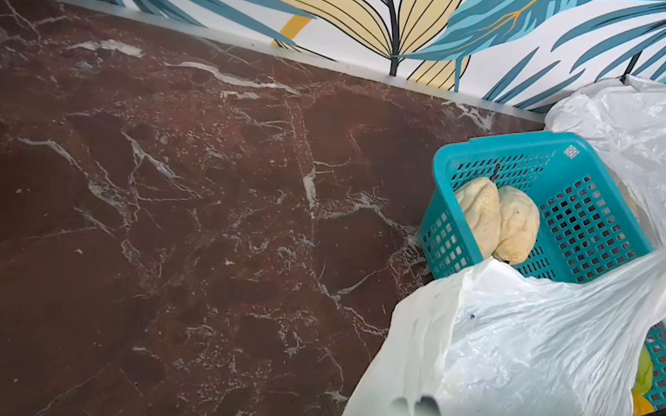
Find the real distance, not the image one, between the spot at pixel 35,370 and the spot at pixel 122,279. (in millimeters)
Answer: 67 mm.
Find the real distance, not the image one, between the spot at pixel 104,412 and the spot at pixel 368,122. (in millimeters)
Answer: 344 mm.
Find the real distance, not the image one, between the spot at pixel 475,108 and the spot at pixel 612,51. (in millimeters)
Answer: 240 mm.
depth from camera for the spot at pixel 612,51
(in millimeters)
Answer: 592 mm.
